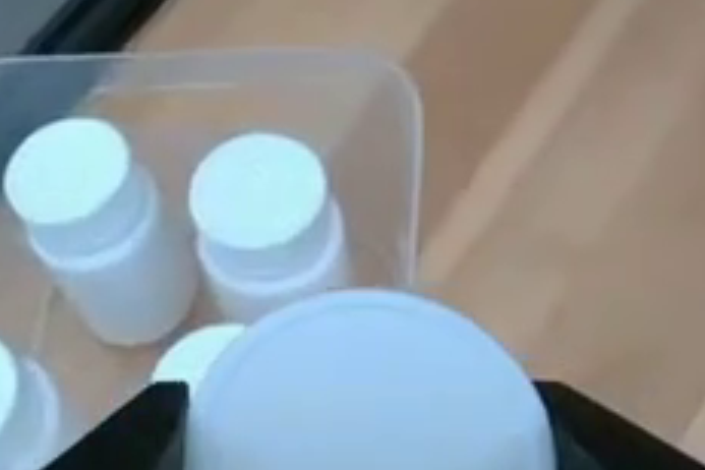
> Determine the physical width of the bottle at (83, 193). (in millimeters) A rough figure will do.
36 mm.
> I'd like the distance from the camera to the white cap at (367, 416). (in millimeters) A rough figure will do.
92 mm.
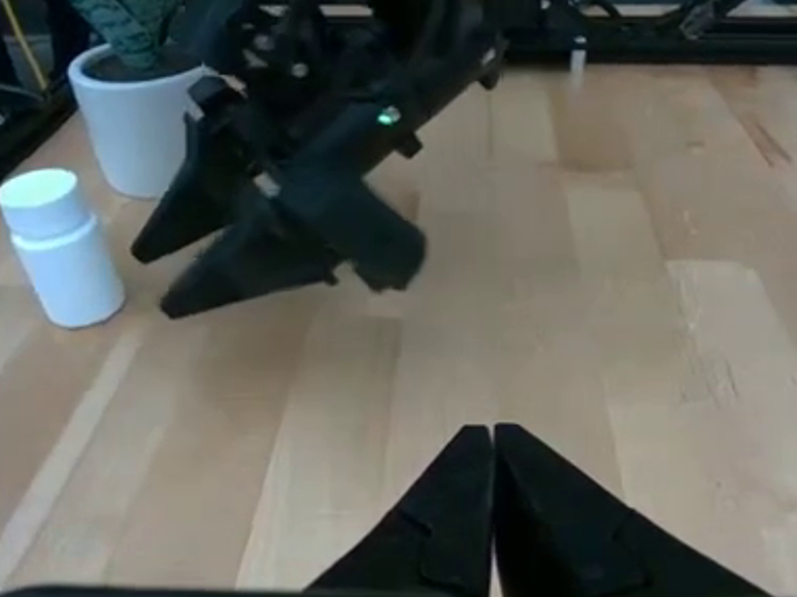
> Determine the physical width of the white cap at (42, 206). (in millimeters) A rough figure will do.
34 mm.
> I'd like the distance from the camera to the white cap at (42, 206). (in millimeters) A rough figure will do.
298 mm.
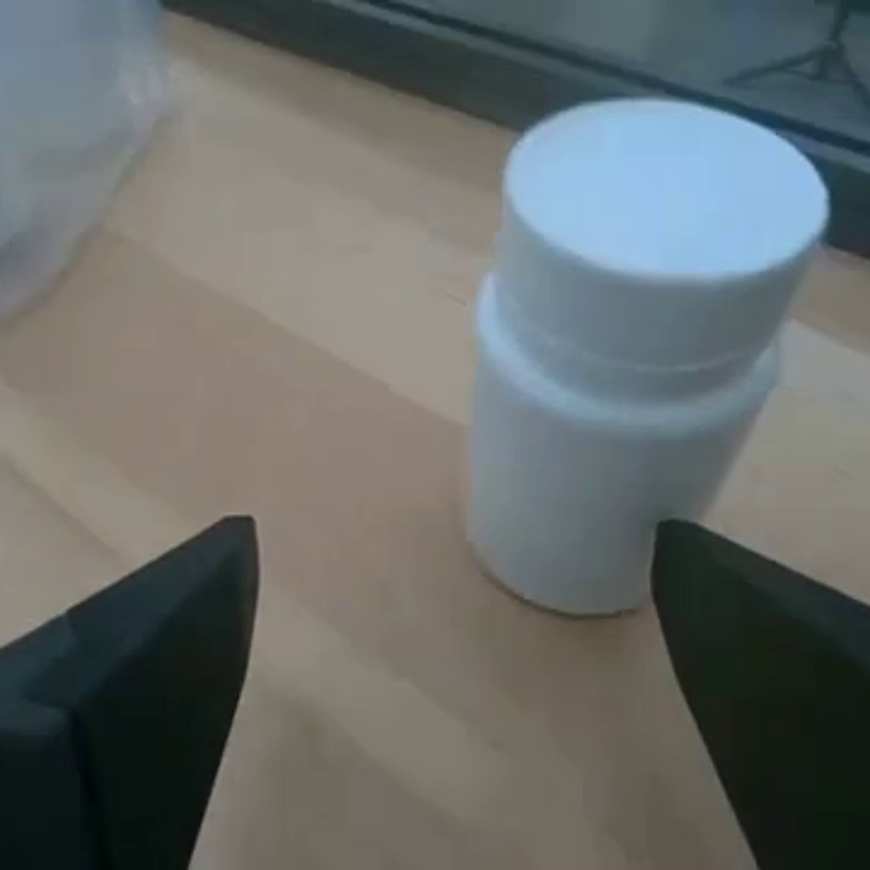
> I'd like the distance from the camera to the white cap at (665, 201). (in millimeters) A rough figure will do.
86 mm.
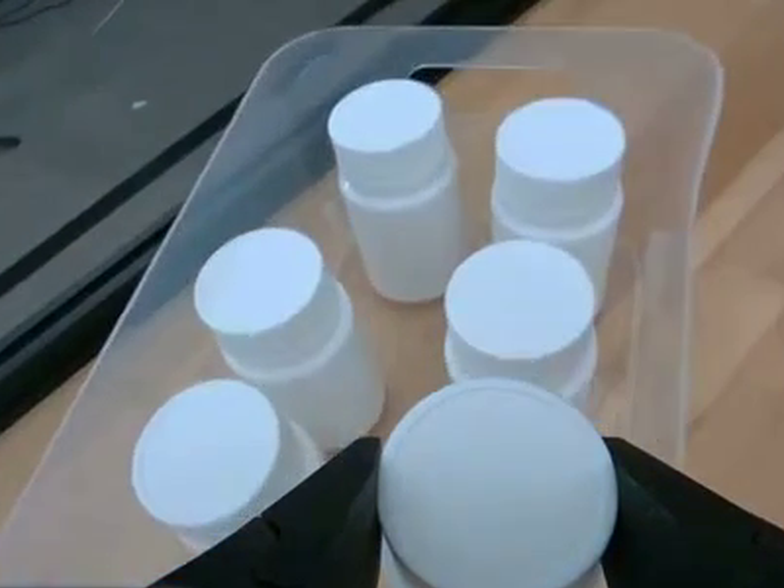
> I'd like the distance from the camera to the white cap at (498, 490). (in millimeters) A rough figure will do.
90 mm.
